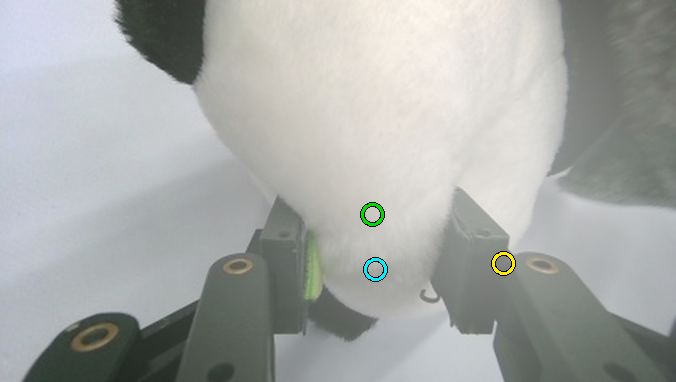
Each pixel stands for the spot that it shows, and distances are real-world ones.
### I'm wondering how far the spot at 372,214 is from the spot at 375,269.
About 1.7 centimetres.

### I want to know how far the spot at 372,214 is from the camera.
8.0 centimetres.

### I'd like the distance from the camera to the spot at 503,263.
Roughly 7.5 centimetres.

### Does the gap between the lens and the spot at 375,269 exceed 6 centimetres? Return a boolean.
true

